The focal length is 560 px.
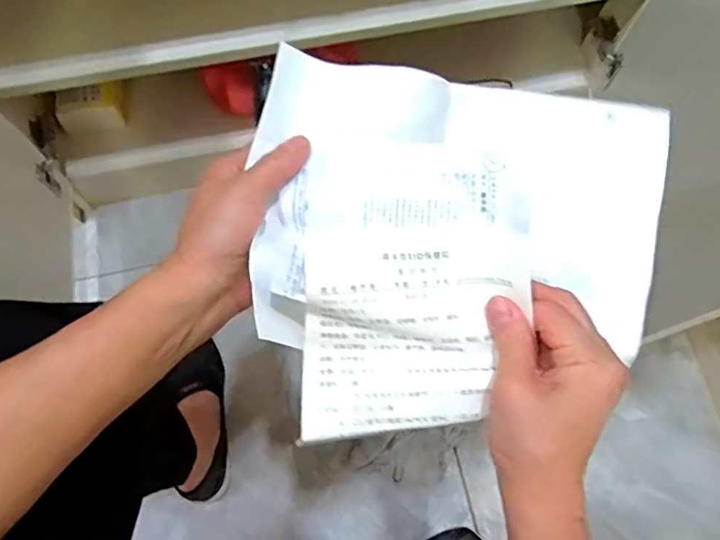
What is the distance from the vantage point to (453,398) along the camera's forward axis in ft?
1.050

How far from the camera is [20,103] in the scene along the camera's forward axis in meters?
0.748

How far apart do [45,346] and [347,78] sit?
0.245m

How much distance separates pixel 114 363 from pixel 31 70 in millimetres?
493

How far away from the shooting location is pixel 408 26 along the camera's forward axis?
0.694 metres

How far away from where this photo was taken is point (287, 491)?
31.01 inches

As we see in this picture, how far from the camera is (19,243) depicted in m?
0.772

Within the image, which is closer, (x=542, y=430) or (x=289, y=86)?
(x=542, y=430)

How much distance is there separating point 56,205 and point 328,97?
0.590 m

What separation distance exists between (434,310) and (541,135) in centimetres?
15.6

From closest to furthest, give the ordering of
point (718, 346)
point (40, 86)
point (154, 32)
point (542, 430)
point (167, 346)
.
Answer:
point (542, 430) < point (167, 346) < point (40, 86) < point (154, 32) < point (718, 346)

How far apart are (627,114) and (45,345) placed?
396 millimetres

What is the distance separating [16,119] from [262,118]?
570mm

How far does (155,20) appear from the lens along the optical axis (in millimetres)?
732

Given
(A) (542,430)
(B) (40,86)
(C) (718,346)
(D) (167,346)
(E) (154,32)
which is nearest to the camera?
(A) (542,430)

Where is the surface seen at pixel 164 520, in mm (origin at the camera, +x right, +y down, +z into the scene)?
(-266, 341, 760)

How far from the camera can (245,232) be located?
330 mm

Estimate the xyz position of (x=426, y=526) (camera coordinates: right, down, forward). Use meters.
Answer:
(0.093, 0.359, 0.778)

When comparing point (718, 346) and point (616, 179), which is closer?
point (616, 179)

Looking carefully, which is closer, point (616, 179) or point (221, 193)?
point (221, 193)

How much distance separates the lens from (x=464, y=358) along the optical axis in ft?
1.085

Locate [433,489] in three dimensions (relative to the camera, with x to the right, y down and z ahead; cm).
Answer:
(10.5, 31.3, 79.2)

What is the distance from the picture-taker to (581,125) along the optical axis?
381mm
